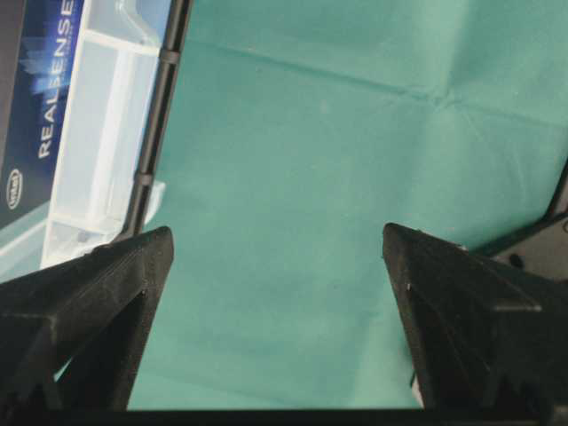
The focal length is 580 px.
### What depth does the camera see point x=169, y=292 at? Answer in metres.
0.418 metres

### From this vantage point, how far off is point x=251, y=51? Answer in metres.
0.365 metres

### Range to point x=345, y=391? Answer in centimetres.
43.1 centimetres

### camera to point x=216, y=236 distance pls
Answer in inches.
15.9 inches

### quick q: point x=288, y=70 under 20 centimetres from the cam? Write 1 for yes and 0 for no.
0

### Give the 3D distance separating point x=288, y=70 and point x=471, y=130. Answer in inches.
4.8 inches

